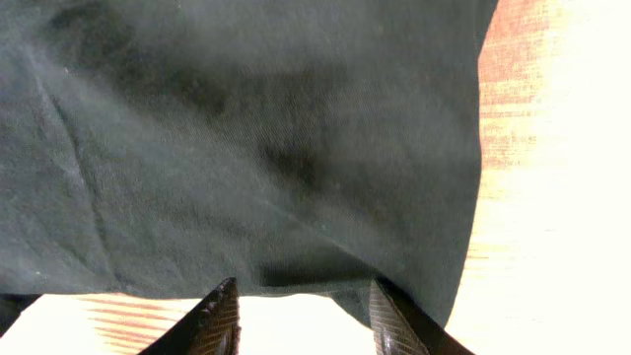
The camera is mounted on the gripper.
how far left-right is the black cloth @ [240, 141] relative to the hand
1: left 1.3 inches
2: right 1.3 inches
1: left 1.3 inches
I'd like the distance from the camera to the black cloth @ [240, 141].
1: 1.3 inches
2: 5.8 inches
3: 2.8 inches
2: 5.8 inches
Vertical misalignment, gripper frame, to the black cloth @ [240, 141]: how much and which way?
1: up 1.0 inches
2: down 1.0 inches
1: up 1.0 inches
